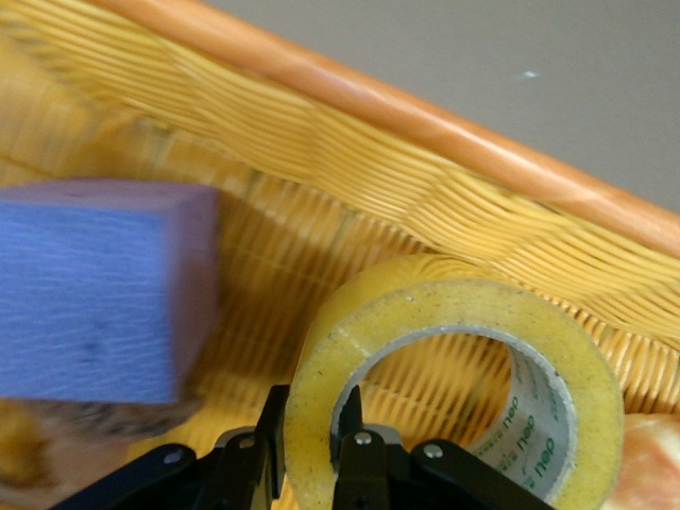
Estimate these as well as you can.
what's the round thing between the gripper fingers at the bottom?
a roll of tape
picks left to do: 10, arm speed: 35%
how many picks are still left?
10 picks
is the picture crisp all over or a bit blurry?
a bit blurry
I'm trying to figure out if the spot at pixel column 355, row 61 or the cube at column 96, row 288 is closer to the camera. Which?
The cube at column 96, row 288.
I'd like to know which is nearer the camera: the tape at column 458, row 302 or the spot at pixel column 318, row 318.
The tape at column 458, row 302.
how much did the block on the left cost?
can't tell from the photo
